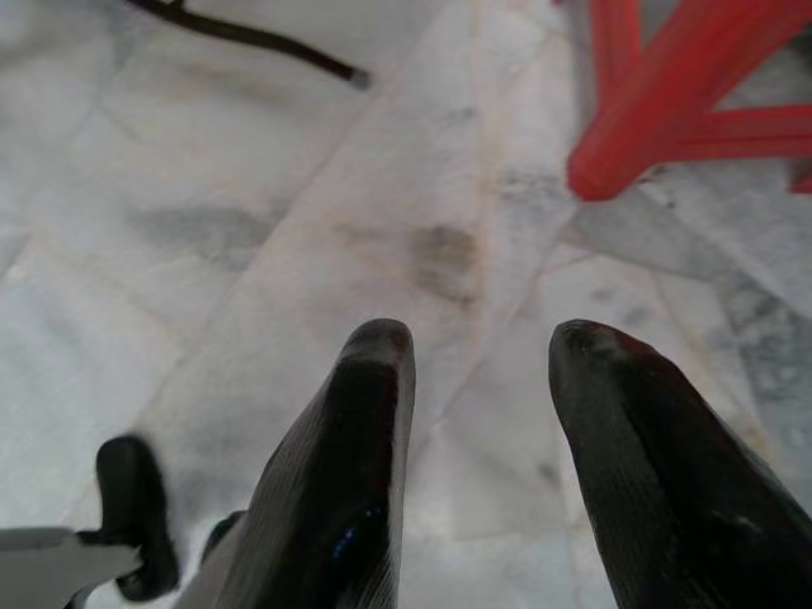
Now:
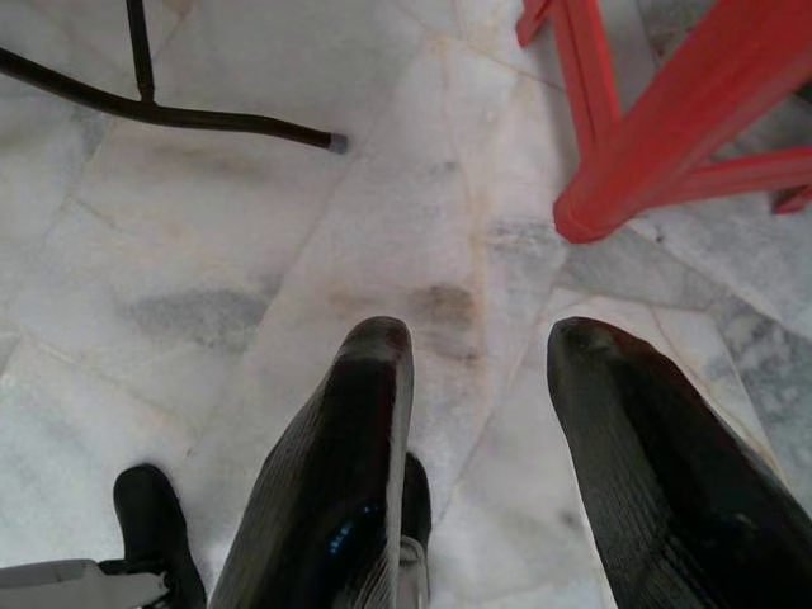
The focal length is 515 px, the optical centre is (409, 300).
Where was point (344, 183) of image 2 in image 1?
[362, 118]
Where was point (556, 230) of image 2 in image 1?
[566, 185]
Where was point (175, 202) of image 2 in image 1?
[196, 120]
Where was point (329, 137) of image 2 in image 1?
[352, 71]
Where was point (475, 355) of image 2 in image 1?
[471, 299]
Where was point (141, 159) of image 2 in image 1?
[168, 76]
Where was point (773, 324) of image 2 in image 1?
[778, 302]
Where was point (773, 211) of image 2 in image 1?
[791, 189]
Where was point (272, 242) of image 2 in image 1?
[284, 168]
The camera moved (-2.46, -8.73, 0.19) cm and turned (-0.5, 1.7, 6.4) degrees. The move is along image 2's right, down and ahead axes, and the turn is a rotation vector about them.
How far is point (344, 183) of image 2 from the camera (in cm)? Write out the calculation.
Match in image 1: (362, 118)
Lens distortion: small
Without the rotation = (362, 118) rotated by (0.5, -1.7, -6.4) degrees = (326, 120)
Disparity in y = 120 - 183 = -63 px
Pixels from centre = 120 - 300 = -180 px
Depth = (focal length * move down - pixels from centre * move ahead) / disparity = (515 * (-8.73) - (-180) * 0.19) / (-63) = (-4495.95 - (-34.2)) / (-63) = -4461.75 / (-63) = 70.8 cm
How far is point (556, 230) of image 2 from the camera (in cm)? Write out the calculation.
Match in image 1: (566, 185)
Lens distortion: small
Without the rotation = (566, 185) rotated by (0.5, -1.7, -6.4) degrees = (536, 165)
Disparity in y = 165 - 230 = -65 px
Pixels from centre = 165 - 300 = -135 px
Depth = (focal length * move down - pixels from centre * move ahead) / disparity = (515 * (-8.73) - (-135) * 0.19) / (-65) = (-4495.95 - (-25.65)) / (-65) = -4470.3 / (-65) = 68.8 cm
